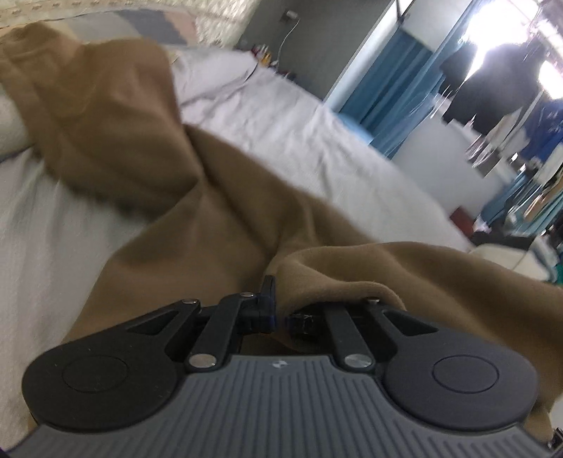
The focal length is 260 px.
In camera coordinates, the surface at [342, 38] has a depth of 4.0 feet.
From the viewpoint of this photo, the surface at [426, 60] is 5.5 feet away.
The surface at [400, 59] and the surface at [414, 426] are 8.1 feet apart.
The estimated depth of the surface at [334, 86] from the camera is 4.6 feet.
